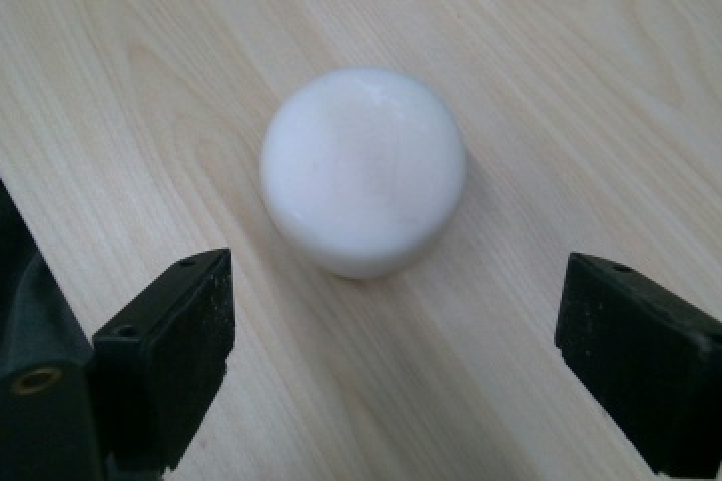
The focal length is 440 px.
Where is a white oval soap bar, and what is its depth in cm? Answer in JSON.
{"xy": [364, 151], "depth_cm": 13.0}
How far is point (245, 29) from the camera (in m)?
0.178
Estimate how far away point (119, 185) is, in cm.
16.6
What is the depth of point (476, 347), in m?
0.155
